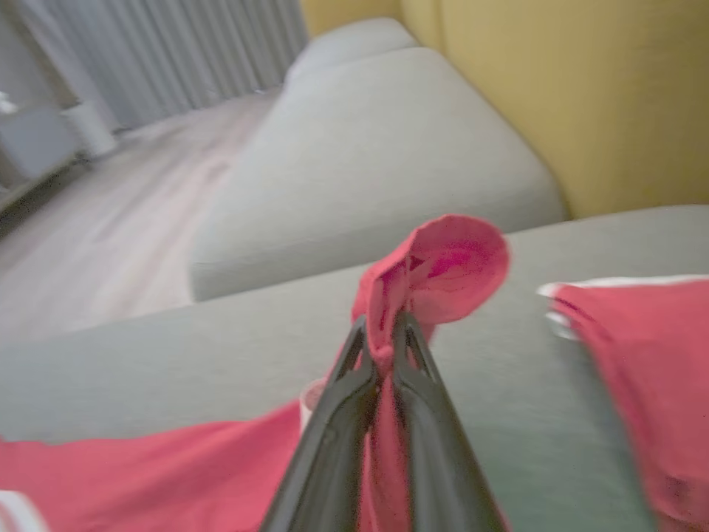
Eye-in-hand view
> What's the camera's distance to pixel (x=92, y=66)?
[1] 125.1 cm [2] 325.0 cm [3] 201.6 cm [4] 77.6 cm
2
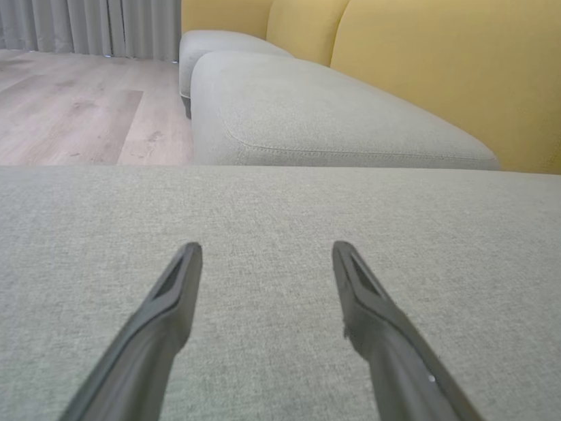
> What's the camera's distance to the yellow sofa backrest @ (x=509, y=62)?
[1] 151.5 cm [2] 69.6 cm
2
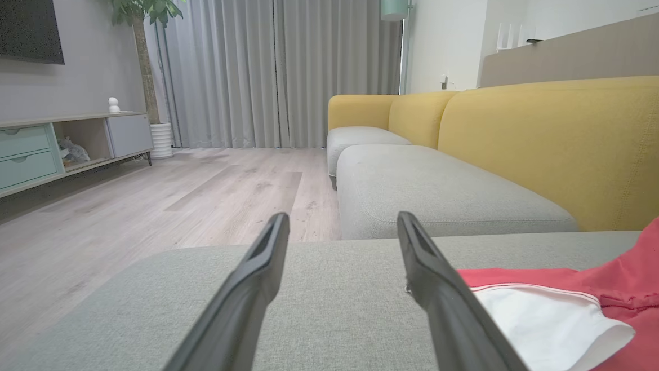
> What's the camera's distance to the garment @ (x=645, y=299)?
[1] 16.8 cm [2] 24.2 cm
2
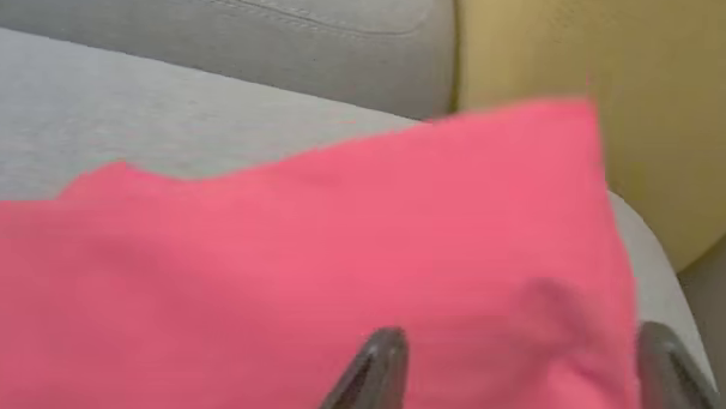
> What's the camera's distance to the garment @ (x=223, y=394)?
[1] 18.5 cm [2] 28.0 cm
1
